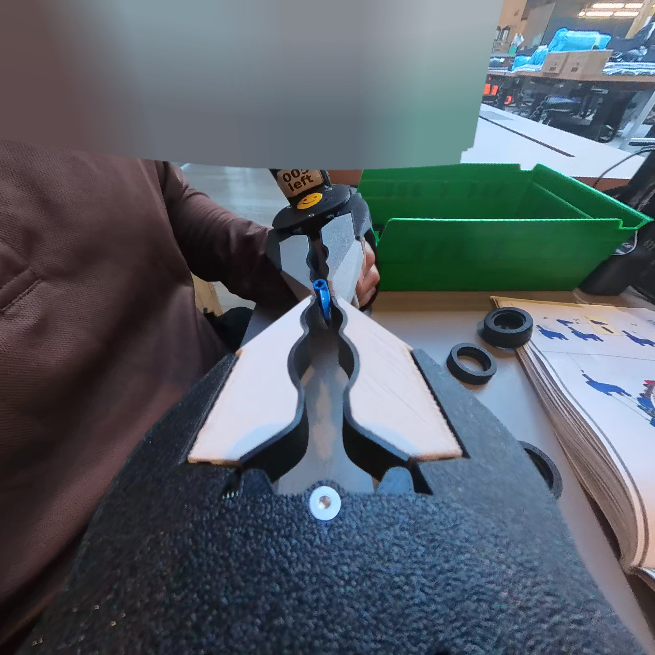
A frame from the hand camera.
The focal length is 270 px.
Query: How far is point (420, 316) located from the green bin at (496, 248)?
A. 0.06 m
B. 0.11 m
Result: B
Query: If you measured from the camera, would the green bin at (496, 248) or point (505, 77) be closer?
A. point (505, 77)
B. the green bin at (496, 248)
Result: B
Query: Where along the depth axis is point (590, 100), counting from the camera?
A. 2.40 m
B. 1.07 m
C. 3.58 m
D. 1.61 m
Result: A
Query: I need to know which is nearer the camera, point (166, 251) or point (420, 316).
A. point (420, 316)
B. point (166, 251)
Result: B
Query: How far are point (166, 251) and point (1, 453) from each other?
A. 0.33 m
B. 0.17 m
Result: B
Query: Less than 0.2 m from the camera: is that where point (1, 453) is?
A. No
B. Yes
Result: B
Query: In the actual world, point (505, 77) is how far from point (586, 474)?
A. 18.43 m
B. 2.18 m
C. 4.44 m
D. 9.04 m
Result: C
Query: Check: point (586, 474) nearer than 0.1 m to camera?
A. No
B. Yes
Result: A
